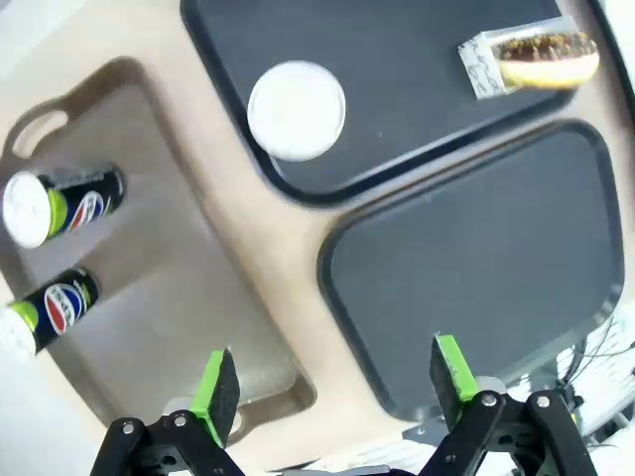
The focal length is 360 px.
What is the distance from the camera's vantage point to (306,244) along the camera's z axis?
32.8 centimetres

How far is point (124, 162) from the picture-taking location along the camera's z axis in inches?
11.69

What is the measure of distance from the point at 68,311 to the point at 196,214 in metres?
0.154

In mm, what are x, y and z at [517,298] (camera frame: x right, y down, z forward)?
(217, 61, 347)

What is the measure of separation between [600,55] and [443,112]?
0.738 feet

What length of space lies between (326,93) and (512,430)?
173 mm

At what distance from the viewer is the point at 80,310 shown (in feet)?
0.954

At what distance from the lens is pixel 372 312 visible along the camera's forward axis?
0.346 meters

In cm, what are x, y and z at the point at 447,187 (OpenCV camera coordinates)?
(11.9, -5.0, 31.3)

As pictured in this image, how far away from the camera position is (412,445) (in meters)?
0.596

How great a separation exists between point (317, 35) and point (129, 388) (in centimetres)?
43.0

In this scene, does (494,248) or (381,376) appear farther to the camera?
(381,376)

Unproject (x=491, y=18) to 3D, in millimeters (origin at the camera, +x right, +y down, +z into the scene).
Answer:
(163, -211, 264)

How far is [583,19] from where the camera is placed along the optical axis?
0.257 meters

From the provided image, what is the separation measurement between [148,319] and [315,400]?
0.194 metres

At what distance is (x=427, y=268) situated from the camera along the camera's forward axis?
334 millimetres

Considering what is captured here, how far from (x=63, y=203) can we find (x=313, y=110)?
0.180m

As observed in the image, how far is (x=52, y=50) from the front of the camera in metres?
0.263

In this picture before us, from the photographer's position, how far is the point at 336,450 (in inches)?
15.98

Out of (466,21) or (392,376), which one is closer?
(466,21)

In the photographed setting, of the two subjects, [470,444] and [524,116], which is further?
[524,116]
